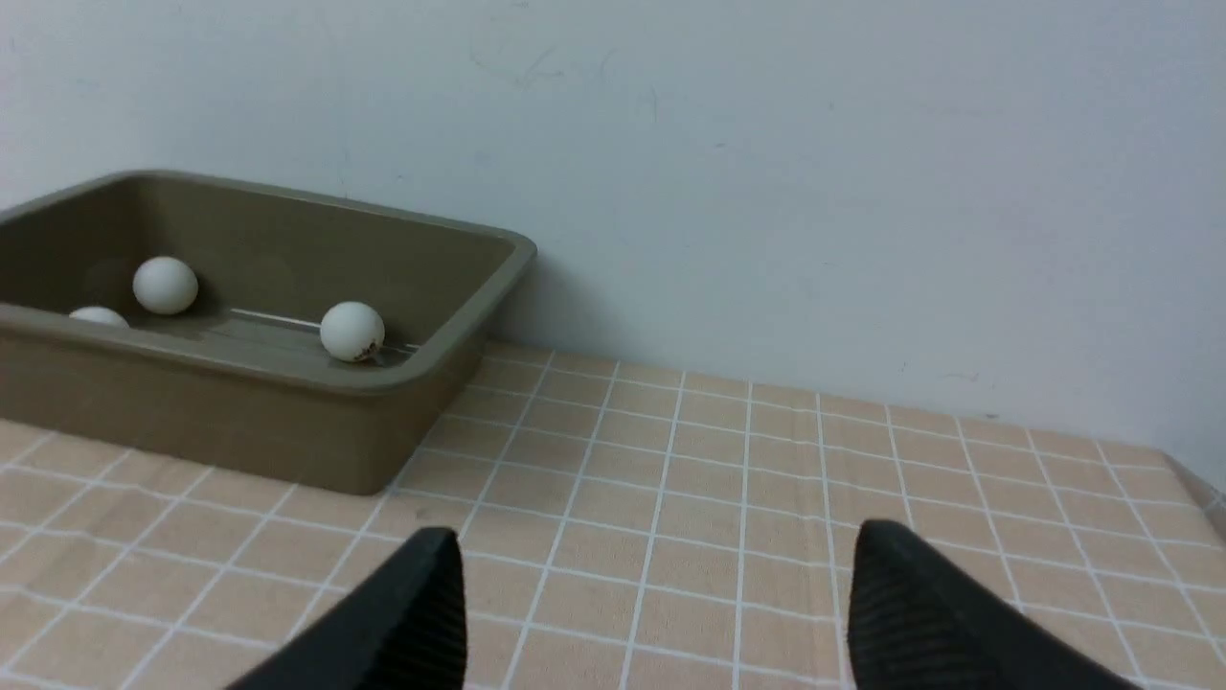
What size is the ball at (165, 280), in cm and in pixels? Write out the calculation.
Actual size ≈ 4.0 cm
Edges: (165, 256), (165, 314)
Size in the image = 314 - 256 = 58 px
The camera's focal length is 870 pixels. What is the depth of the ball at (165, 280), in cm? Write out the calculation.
Depth = focal length * actual size / size in the image = 870 * 4.0 / 58 = 60.0 cm
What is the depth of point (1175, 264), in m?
0.548
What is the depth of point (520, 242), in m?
0.571
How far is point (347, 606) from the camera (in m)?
0.093
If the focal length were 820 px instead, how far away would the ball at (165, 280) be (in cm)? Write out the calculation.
Depth = focal length * actual size / size in the image = 820 * 4.0 / 58 = 56.6 cm
